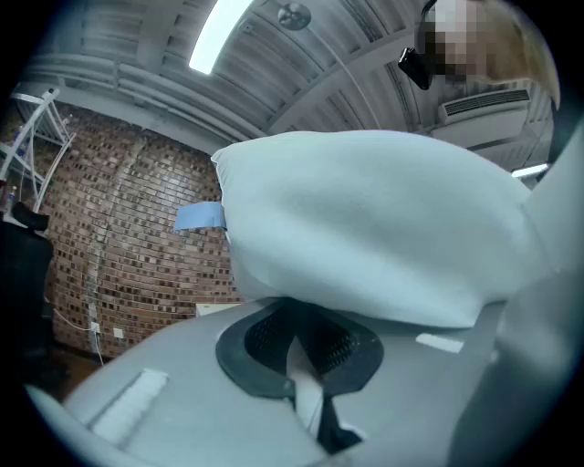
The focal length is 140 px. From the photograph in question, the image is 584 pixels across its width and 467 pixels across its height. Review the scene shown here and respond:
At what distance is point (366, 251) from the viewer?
74 millimetres

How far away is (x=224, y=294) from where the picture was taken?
129.4 cm

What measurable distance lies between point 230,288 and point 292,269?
61.16 inches

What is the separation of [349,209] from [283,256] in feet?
0.166

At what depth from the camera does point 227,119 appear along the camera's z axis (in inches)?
43.94

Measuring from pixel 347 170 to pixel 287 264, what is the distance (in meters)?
0.070

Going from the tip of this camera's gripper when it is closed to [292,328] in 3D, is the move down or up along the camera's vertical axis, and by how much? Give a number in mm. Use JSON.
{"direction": "down", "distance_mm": 26}

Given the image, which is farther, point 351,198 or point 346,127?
point 346,127

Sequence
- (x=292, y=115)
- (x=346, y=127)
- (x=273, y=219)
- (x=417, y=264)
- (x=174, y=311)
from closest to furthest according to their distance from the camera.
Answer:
(x=417, y=264) → (x=273, y=219) → (x=174, y=311) → (x=292, y=115) → (x=346, y=127)

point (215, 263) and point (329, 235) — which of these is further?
point (215, 263)

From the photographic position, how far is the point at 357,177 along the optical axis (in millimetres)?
76

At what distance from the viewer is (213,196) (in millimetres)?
1366

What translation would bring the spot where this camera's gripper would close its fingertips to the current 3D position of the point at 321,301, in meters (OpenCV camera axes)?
(0.010, -0.009, -0.029)

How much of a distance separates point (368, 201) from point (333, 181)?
24 millimetres

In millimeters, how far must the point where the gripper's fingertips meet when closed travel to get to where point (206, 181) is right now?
1655

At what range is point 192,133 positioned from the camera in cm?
119.7

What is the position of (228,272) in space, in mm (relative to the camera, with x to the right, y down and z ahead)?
(-690, 444, 1370)

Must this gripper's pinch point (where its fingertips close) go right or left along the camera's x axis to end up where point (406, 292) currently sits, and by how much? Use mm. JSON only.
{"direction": "right", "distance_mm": 55}

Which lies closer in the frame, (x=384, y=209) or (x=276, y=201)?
(x=384, y=209)

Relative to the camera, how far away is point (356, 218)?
0.253 feet

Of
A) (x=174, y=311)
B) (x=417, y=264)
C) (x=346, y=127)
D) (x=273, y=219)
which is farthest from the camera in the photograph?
(x=346, y=127)

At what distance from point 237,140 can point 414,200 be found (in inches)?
71.04

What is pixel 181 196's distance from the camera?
112.3cm

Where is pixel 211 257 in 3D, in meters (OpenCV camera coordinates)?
(-0.829, 0.271, 1.269)

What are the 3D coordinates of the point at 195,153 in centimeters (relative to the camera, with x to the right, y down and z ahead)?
(-108.8, -87.0, 123.7)

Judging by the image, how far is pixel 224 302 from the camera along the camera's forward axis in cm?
127.9
